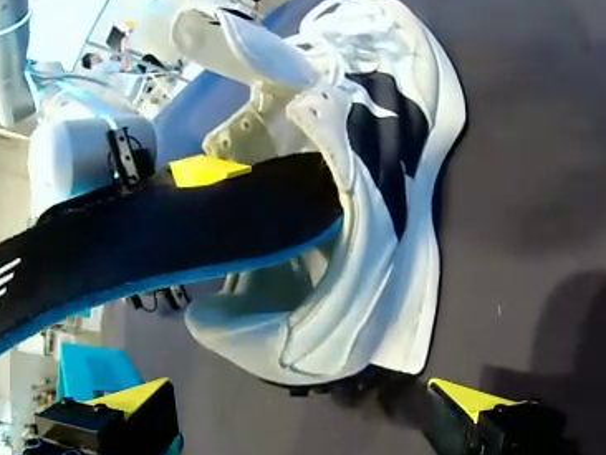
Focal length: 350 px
| straight-line distance pixel column 489, row 14 to the shoe at pixel column 371, row 164 | 17.8 cm |
| depth at the shoe at pixel column 371, row 164 | 15.9 cm |
| pixel column 495, row 280 depth from viewpoint | 16.4 cm |
| pixel column 431, row 75 depth (from camera) | 19.1 cm |
| point-to-point distance pixel column 431, row 75–pixel column 494, row 285 | 12.9 cm |
